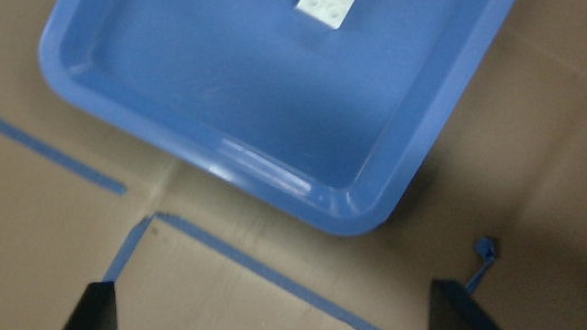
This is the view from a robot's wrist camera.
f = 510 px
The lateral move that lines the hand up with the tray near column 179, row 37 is 5.4 centimeters left.
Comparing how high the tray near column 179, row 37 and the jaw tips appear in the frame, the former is higher.
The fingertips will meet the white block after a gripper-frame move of 5.5 centimeters right, 10.9 centimeters up and 22.8 centimeters forward.
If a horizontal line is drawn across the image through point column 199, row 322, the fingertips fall above it.
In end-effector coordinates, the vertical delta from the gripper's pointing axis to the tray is 8.3 centimeters up.
